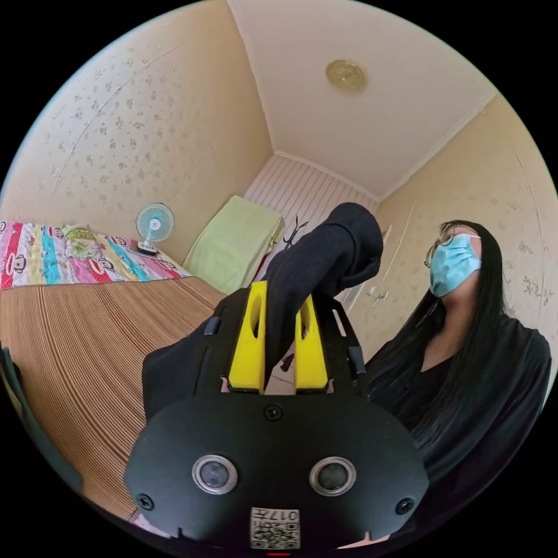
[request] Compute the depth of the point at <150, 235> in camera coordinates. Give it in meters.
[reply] 1.338
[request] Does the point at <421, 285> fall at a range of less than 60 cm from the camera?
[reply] Nope
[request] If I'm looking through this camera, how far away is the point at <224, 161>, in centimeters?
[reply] 202.5
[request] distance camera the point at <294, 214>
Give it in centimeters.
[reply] 303.1
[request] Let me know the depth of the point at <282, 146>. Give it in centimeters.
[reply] 282.4
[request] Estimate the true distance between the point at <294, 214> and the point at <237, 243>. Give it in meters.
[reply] 1.279
